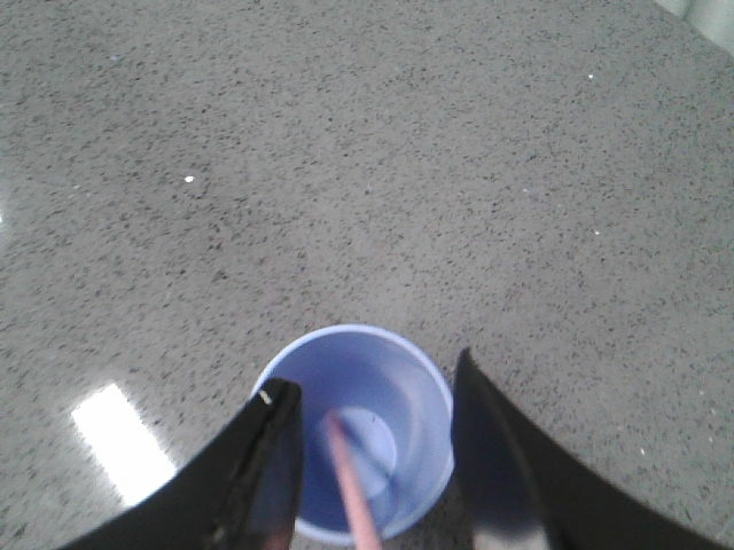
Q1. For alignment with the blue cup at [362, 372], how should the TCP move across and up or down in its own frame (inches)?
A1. left: 0.2, down: 2.6

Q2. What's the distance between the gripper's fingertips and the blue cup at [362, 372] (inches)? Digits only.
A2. 5.6

